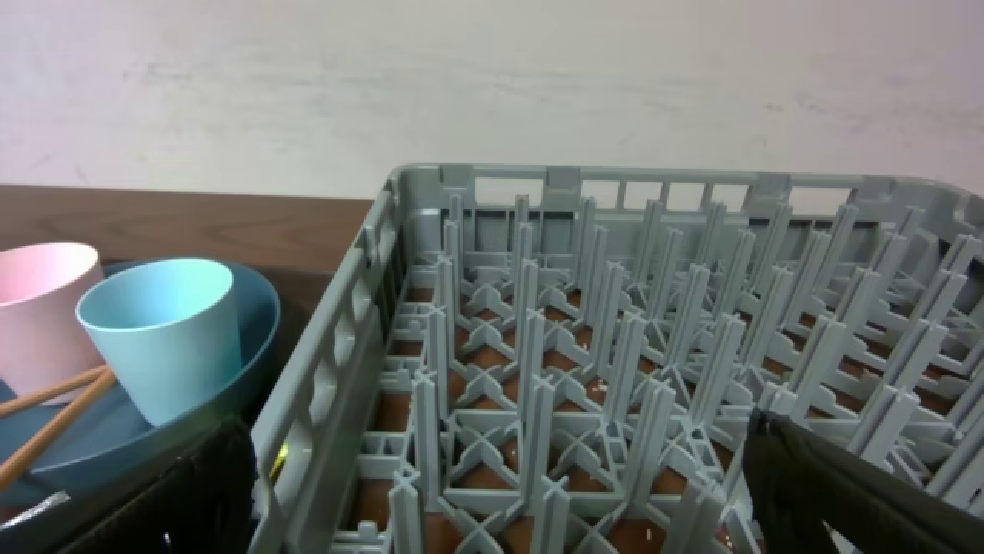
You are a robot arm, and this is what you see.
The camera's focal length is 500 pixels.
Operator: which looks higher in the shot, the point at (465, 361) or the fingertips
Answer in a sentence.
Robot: The point at (465, 361) is higher in the shot.
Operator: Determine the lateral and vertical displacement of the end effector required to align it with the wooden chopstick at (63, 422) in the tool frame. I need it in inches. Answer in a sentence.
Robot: Shift 8.5 inches to the left and 4.0 inches down.
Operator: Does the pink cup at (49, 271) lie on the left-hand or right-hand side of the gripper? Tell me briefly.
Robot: Left, I think.
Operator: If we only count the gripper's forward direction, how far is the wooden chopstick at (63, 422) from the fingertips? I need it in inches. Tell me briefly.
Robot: The wooden chopstick at (63, 422): 4.9 inches.
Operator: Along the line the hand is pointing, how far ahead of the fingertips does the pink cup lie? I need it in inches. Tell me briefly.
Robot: Still 8.2 inches.
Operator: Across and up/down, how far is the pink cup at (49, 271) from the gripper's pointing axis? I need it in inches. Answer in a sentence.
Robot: To line the gripper up with the pink cup at (49, 271) in its own frame, it should move 10.8 inches to the left and 2.2 inches down.
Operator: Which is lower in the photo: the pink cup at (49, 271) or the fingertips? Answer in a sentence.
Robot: In the photo, the fingertips appear lower than the pink cup at (49, 271).
